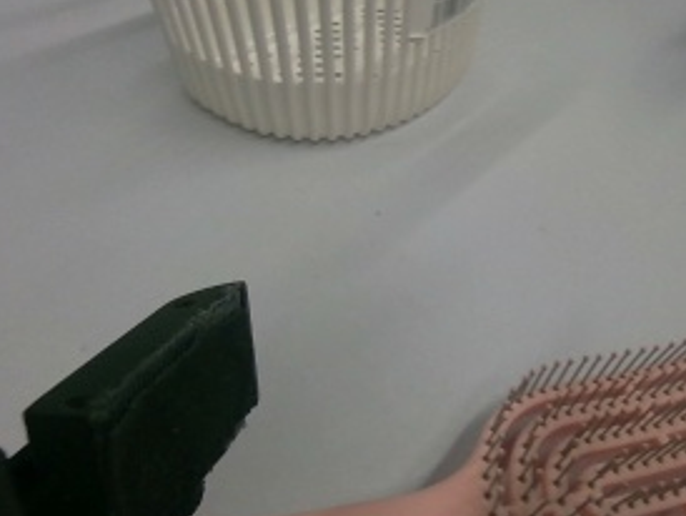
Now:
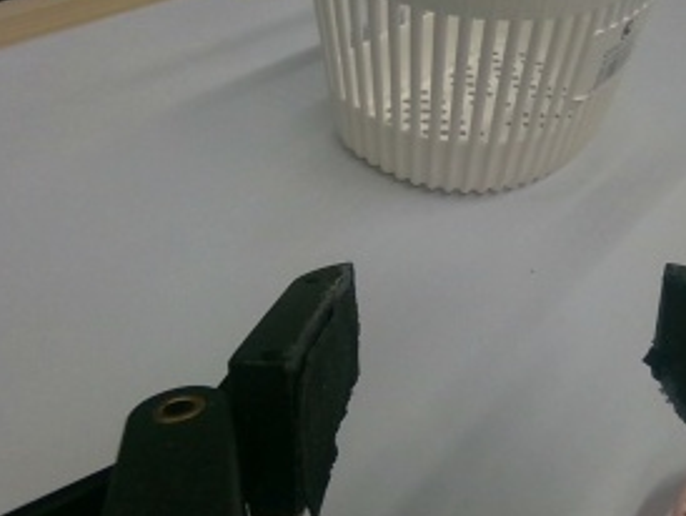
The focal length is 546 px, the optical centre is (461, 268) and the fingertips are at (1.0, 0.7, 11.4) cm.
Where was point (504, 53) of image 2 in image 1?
out of view
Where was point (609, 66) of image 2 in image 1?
[447, 3]
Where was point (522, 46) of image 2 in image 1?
out of view
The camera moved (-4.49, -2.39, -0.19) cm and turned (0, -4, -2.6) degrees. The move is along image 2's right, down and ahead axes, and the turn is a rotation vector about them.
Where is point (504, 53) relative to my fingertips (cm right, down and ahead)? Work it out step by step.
In image 1: out of view, so can't triangulate
Depth by eye ≈ 18.3 cm
Right of the camera = (x - centre x) * depth / focal length = (504 - 461) * 18.3 / 546 = 1.4 cm
Down from the camera = (y - centre y) * depth / focal length = (53 - 268) * 18.3 / 546 = -7.2 cm
From the fingertips = (right, down, depth) - fingertips = (1.4, -7.2, 18.3) - (1.0, 0.7, 11.4) = (0.4, -7.9, 6.9) cm
Is that point where the fingertips would close? no
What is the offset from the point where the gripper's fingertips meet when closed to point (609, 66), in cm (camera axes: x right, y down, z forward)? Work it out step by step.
In image 1: (447, 3)
Lens distortion: small
Without the rotation = (447, 3) rotated by (0, 4, 2.6) degrees = (497, 3)
Shift in x = 497 - 609 = -112 px
Pixels from centre = 497 - 461 = 36 px
Depth = (focal length * move right - pixels from centre * move ahead) / shift = (546 * (-4.49) - 36 * (-0.19)) / (-112) = (-2451.54 - (-6.84)) / (-112) = -2444.7 / (-112) = 21.8 cm
Right of the camera = (x - centre x) * depth / focal length = (609 - 461) * 21.8 / 546 = 5.9 cm
Down from the camera = (y - centre y) * depth / focal length = (66 - 268) * 21.8 / 546 = -8.1 cm
From the fingertips = (right, down, depth) - fingertips = (5.9, -8.1, 21.8) - (1.0, 0.7, 11.4) = (4.9, -8.8, 10.4) cm
Is that point where the fingertips would close? no
